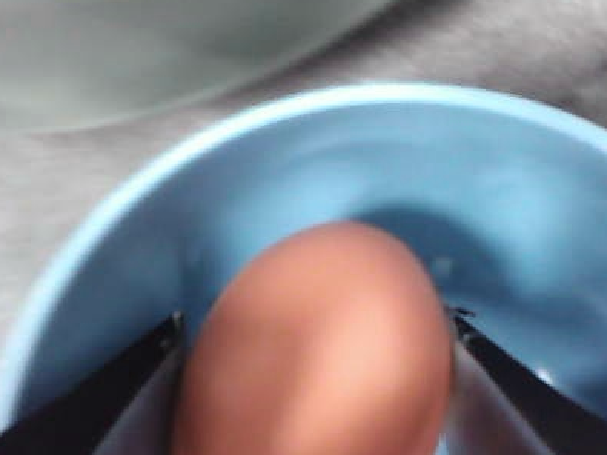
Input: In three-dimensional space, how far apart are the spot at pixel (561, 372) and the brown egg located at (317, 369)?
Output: 0.060 m
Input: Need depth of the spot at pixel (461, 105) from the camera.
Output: 0.095 m
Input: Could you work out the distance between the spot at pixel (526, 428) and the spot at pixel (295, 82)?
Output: 0.094 m
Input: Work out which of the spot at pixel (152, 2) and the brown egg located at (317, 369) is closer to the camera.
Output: the brown egg located at (317, 369)
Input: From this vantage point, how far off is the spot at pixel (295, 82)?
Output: 0.158 m
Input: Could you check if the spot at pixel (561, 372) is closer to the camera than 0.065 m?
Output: no
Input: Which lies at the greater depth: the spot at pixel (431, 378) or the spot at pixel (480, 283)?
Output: the spot at pixel (480, 283)
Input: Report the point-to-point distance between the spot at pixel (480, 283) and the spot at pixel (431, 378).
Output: 0.042 m
